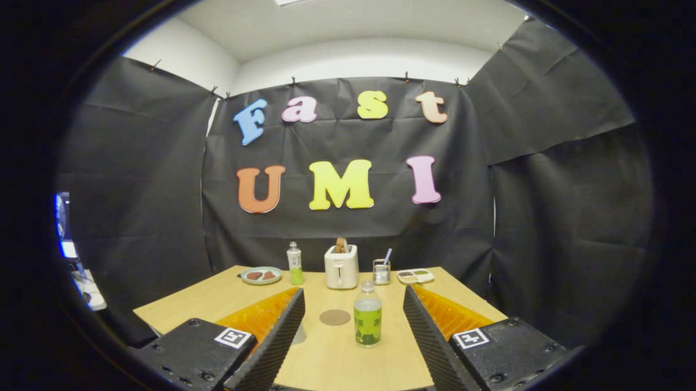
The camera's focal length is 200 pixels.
Q1. Range to the pale wooden tabletop at (202, 300)? A rough figure will do. Answer in a sentence.
A1. The pale wooden tabletop at (202, 300) sits about 0.47 metres away.

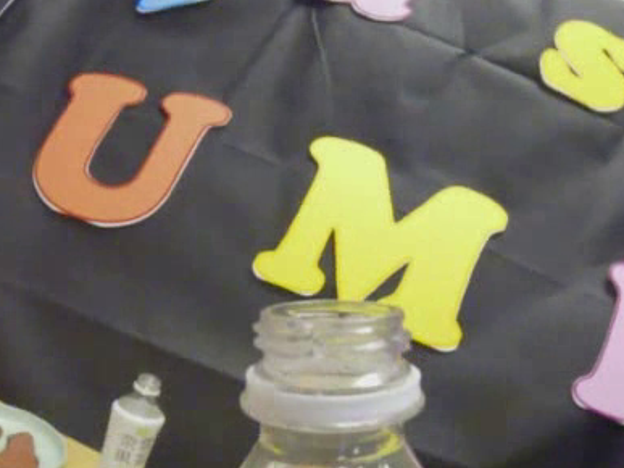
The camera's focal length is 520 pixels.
Q2. Range to the spot at (229, 210)? A rough figure will do. Answer in a sentence.
A2. The spot at (229, 210) sits about 0.81 metres away.

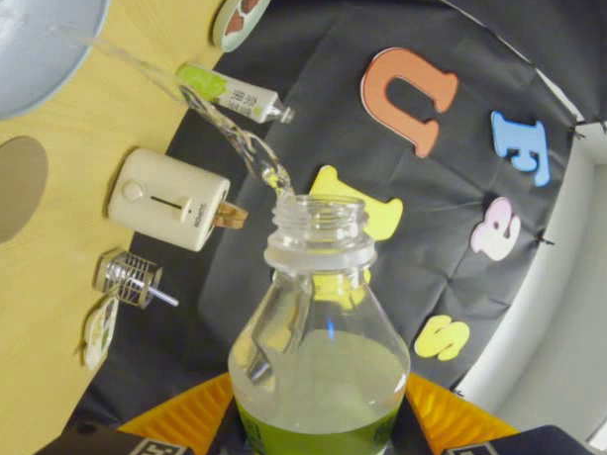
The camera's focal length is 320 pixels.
Q3. Range to the round patterned disc at (242, 10)? A rough figure will do. Answer in a sentence.
A3. The round patterned disc at (242, 10) sits about 0.49 metres away.

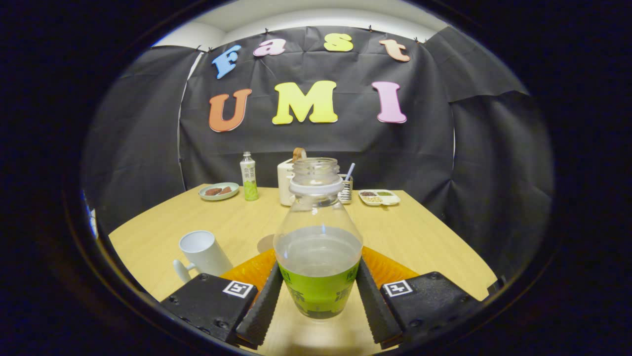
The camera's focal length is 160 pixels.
Q4. Range to the white cup at (202, 252)? A rough figure will do. Answer in a sentence.
A4. The white cup at (202, 252) sits about 0.17 metres away.

